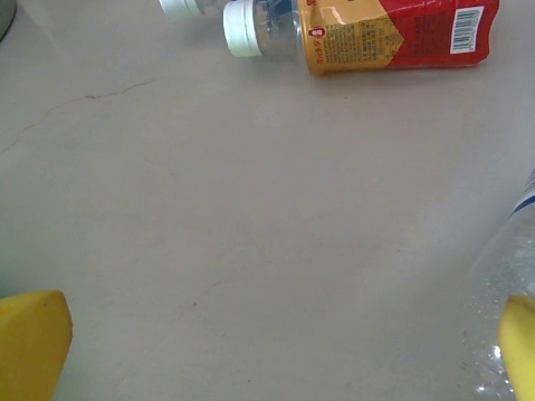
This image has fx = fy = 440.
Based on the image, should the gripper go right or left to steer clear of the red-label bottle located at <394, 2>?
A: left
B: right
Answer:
A
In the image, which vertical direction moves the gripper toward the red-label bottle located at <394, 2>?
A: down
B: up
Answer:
B
